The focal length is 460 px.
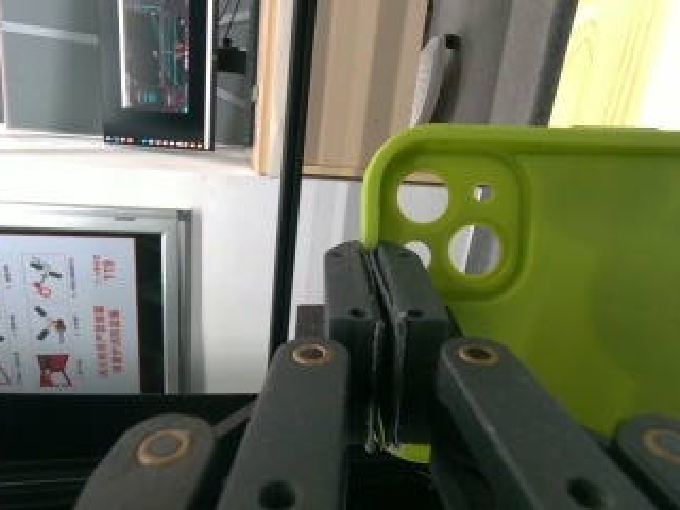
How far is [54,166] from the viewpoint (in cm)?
109.4

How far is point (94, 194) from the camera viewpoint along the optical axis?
44.64 inches

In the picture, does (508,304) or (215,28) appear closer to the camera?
(508,304)

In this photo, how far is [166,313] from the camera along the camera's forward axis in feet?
4.134

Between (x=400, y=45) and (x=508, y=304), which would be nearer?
(x=508, y=304)

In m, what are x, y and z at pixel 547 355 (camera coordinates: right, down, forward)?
(0.045, 0.022, 0.103)

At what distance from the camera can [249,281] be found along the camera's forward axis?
1.294m

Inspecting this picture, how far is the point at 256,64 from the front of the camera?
132.7 cm

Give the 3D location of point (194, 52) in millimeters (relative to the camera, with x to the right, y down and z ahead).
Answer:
(-468, -652, 1456)

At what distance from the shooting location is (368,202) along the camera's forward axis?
0.102 meters

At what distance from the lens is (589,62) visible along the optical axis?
317mm

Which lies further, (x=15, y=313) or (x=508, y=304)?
(x=15, y=313)

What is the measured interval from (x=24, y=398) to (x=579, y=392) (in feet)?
4.155

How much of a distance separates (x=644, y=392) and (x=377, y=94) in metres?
1.255

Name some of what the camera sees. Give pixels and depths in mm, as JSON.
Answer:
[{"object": "case", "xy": [615, 296], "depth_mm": 100}]

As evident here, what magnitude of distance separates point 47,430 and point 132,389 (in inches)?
10.13

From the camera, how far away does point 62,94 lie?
5.243 feet

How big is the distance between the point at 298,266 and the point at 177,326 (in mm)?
380
